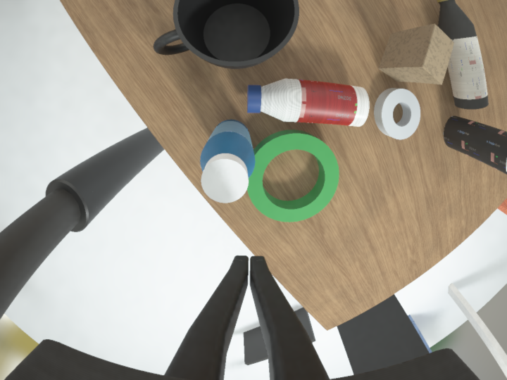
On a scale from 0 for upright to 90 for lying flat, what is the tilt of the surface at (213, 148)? 18 degrees.
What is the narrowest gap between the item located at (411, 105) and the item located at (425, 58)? 1.0 centimeters.
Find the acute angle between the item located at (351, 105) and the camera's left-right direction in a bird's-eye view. 1 degree.
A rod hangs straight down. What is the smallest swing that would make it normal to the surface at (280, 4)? 86 degrees.
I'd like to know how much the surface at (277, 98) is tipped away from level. 23 degrees.
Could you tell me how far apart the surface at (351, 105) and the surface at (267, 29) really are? 12.2 centimeters.
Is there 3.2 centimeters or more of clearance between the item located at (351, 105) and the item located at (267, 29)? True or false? False.
